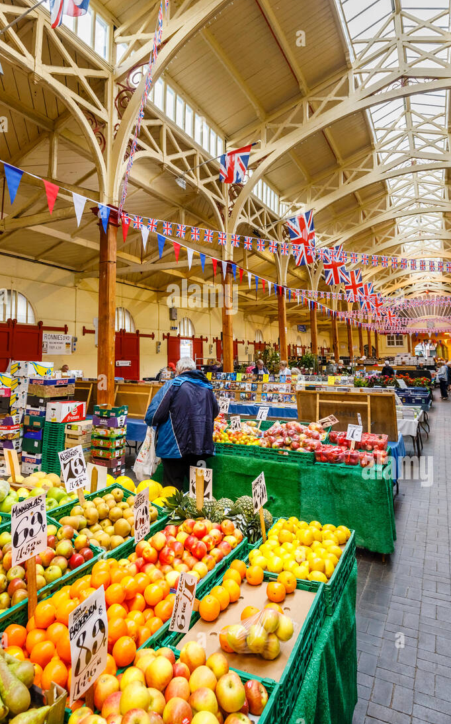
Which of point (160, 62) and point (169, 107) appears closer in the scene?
point (160, 62)

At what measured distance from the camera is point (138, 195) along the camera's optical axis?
34.7ft

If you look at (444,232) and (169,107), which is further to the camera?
(444,232)

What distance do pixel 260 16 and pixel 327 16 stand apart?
1.91 metres

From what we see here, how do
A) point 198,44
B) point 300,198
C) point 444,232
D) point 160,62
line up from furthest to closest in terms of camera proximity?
point 444,232, point 300,198, point 198,44, point 160,62

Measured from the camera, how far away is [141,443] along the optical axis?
7.32m

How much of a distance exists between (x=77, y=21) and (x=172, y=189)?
4.83 m

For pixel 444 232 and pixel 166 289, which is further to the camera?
pixel 444 232

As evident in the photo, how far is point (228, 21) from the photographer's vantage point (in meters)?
7.92

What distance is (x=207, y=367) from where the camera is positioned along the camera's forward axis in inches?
570

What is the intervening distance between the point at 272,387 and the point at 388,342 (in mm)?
43010

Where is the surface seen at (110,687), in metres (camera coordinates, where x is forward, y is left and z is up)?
(1.30, 0.36, -0.99)

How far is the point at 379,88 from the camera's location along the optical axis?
389 inches

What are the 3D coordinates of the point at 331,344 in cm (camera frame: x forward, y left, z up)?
(4380, -1128, 204)

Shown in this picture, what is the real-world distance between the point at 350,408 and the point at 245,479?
6.91 feet

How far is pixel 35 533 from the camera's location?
5.62 feet

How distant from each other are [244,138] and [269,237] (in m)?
3.80

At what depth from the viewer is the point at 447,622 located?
3.09 m

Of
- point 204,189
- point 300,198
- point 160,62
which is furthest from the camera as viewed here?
point 300,198

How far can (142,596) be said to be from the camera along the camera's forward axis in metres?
1.80

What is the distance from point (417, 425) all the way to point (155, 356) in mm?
11414

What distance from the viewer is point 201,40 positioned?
26.4 ft

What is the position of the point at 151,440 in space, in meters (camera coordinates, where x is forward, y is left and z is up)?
(4.35, 0.80, -0.82)
